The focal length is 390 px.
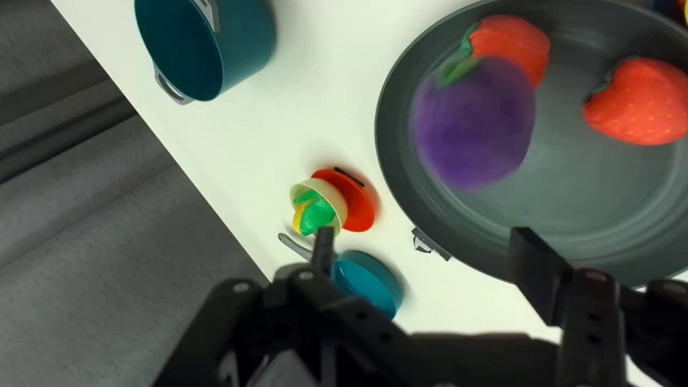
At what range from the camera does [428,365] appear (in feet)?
0.248

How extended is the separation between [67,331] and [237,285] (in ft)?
3.605

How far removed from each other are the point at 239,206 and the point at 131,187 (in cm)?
57.2

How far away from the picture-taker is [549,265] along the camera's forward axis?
12.8 cm

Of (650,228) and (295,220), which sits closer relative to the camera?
(650,228)

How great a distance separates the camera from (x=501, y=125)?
208mm

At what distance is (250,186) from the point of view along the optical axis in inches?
24.02

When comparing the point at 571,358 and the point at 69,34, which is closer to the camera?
the point at 571,358

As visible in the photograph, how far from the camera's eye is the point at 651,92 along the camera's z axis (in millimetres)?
214

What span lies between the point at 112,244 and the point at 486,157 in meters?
1.074

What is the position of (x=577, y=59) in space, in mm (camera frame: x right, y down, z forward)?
(156, -90, 265)

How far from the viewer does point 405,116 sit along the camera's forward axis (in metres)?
0.347

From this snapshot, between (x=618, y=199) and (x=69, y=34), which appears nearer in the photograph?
(x=618, y=199)

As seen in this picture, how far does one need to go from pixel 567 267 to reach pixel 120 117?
1.200 meters

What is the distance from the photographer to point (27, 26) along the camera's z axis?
3.107ft

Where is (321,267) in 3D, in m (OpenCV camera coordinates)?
(-0.008, 0.024, 0.126)

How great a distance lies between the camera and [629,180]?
290 millimetres
